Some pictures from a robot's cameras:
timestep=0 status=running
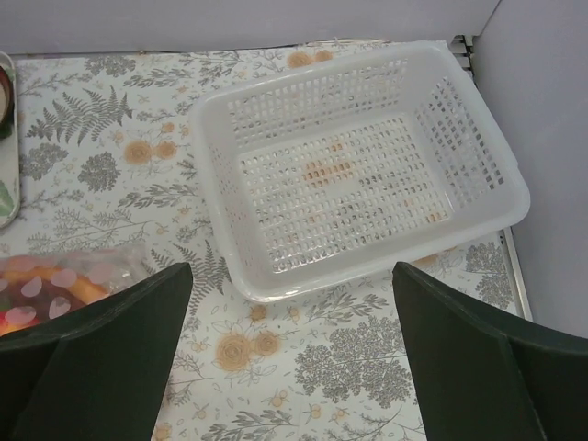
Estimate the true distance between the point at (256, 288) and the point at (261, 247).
about 4.8 in
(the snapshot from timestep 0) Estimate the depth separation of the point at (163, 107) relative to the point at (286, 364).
about 4.3 in
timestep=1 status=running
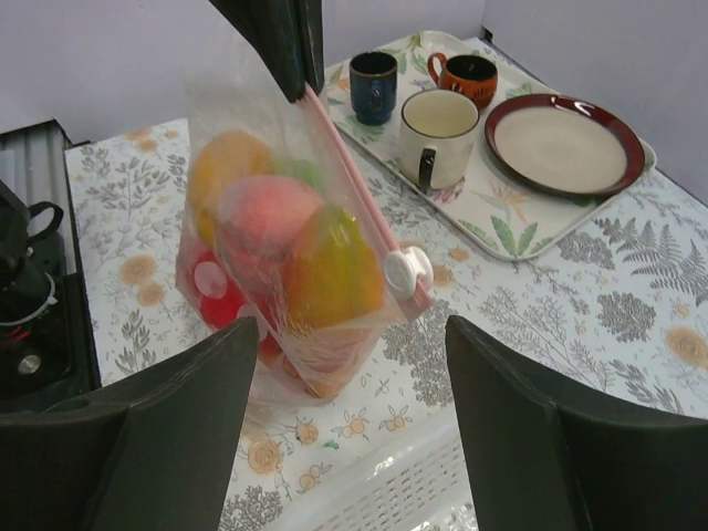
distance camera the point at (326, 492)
about 9.9 in
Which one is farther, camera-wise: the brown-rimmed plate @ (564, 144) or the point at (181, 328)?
the brown-rimmed plate @ (564, 144)
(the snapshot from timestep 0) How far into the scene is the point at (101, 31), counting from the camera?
about 21.8 in
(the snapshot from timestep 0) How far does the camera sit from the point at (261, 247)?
about 19.1 in
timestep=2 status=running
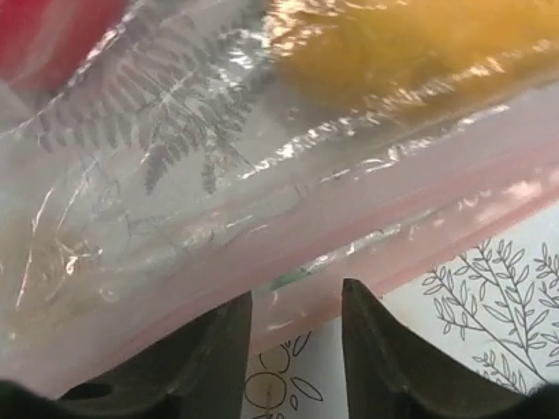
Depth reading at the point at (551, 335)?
about 6.3 in
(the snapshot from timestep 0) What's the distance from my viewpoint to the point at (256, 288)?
about 14.5 in
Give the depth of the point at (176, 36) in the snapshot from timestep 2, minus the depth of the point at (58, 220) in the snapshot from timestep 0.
-12.8 in
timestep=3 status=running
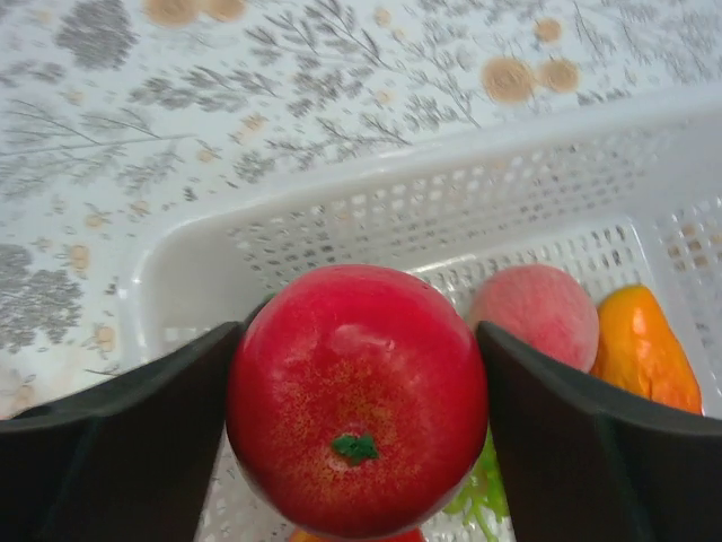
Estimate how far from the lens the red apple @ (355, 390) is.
about 4.1 in
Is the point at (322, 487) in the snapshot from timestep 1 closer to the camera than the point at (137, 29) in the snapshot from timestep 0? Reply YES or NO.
YES
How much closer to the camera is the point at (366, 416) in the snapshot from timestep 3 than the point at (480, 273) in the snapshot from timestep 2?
2.3 in
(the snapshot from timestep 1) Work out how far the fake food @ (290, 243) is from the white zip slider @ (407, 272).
about 3.7 in
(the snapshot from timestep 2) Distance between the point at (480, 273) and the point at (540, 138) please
about 1.8 in
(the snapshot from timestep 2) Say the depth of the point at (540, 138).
about 6.2 in
